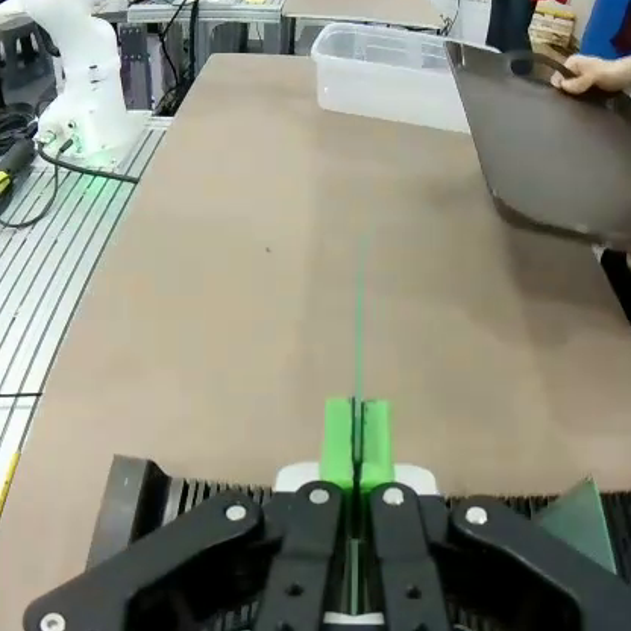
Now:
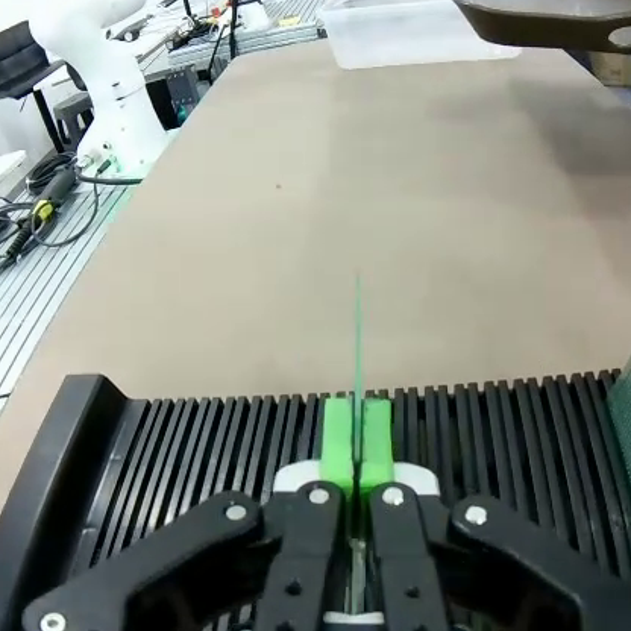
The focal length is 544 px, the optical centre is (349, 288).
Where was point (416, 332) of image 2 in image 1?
[394, 438]
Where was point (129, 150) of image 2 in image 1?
[93, 134]
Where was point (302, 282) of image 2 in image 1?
[299, 370]
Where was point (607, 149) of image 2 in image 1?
[556, 269]
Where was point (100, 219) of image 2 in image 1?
[59, 204]
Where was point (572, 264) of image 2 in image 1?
[516, 390]
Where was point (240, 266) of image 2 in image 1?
[240, 340]
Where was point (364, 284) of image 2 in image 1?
[352, 382]
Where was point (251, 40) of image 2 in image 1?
[214, 11]
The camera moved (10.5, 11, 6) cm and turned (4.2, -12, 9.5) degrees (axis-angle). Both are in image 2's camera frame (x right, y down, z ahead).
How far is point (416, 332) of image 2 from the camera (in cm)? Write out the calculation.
Same point in image 1: (394, 438)
Lens distortion: small
Corrected for the turn = (394, 438) rotated by (-4.2, 12, -9.5) degrees = (544, 470)
Disparity in y = 470 - 332 = 138 px
Pixels from centre = 470 - 288 = 182 px
Depth = (focal length * move down - pixels from centre * move ahead) / disparity = (544 * 11 - 182 * 6) / 138 = (5984 - 1092) / 138 = 4892 / 138 = 35.4 cm
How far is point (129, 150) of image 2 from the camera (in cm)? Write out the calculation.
Same point in image 1: (93, 134)
Lens distortion: too large to triangulate
Estimated depth ≈ 95.2 cm
